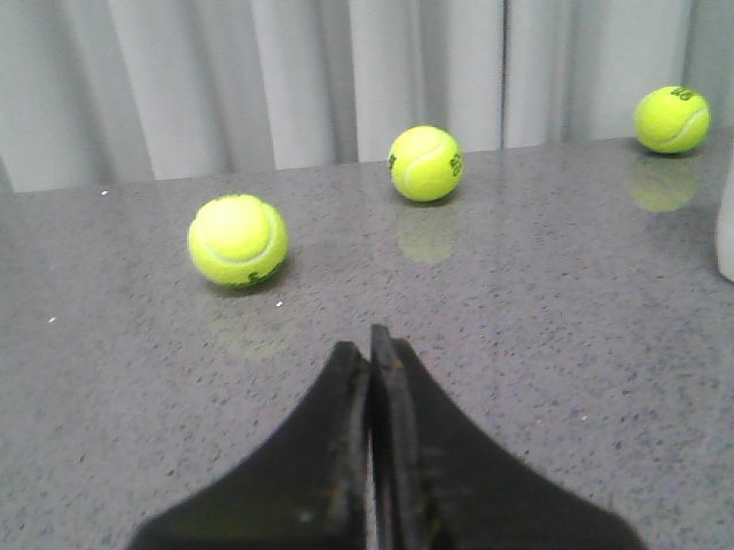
Prompt: How far does point [142, 282] lie from the point of view of this shot in millimeters?
Response: approx. 438 millimeters

Prompt: Check whether point [283, 181] lies at a greater depth than point [502, 291].
Response: yes

Prompt: Quick check: how far is point [142, 282] from point [283, 181] in millimeters?
Response: approx. 219 millimeters

Prompt: Which is more close to camera, point [172, 260] or point [118, 526]?
Response: point [118, 526]

Prompt: depth of point [91, 444]
Report lengths in millimeters.
Response: approx. 292 millimeters

Prompt: What is the distance between the camera and point [564, 180] in millimeters?
Response: approx. 542 millimeters

